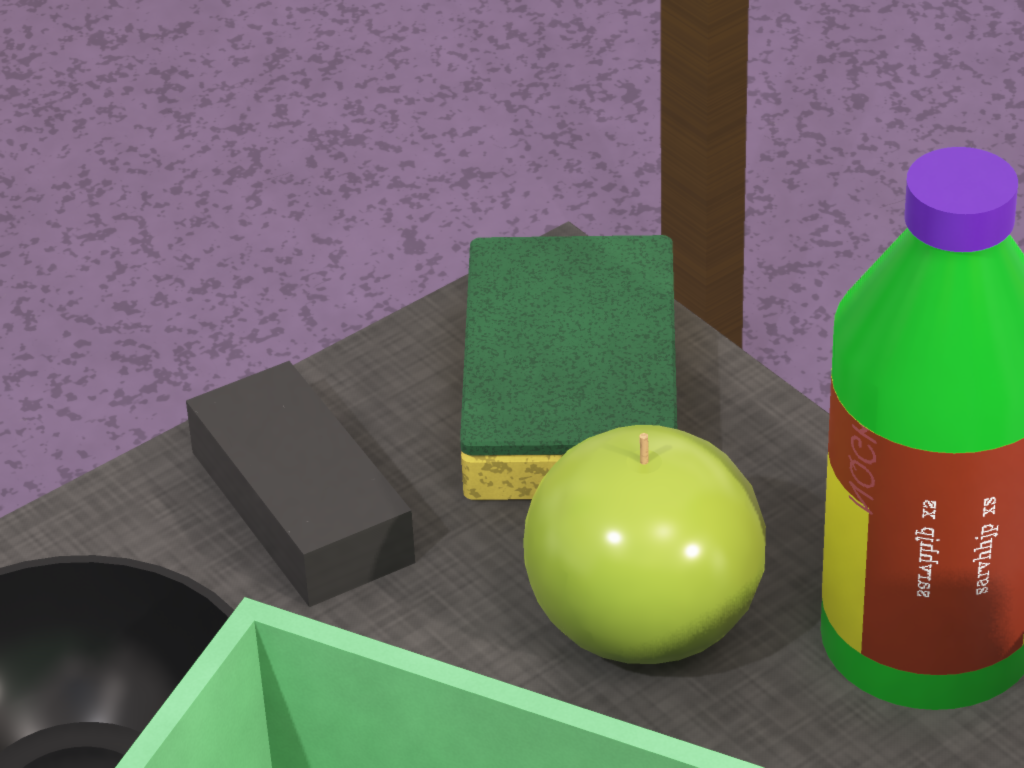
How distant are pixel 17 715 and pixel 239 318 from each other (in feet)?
4.592

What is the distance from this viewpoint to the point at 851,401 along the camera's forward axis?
90.3 cm

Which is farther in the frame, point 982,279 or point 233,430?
point 233,430

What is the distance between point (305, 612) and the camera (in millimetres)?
1001

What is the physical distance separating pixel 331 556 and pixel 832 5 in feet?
5.586

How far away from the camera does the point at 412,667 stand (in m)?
0.815

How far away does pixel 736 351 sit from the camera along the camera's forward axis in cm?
108.8

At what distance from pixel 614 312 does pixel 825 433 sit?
0.080m

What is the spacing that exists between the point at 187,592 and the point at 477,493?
12.5 cm

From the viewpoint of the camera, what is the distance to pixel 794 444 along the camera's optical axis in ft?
3.451

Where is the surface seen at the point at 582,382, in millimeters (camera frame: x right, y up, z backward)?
(23, 0, -1039)

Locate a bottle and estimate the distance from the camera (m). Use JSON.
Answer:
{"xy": [931, 448], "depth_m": 0.893}

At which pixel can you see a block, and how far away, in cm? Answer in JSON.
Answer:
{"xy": [301, 483], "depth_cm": 101.2}

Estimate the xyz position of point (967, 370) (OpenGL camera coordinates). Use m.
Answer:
(0.124, 0.004, -0.880)

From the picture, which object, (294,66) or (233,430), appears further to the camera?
(294,66)

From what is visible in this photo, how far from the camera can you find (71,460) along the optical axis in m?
2.239

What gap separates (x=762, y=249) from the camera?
2390 millimetres

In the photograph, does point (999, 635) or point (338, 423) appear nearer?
point (999, 635)

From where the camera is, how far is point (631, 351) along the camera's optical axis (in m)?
1.050
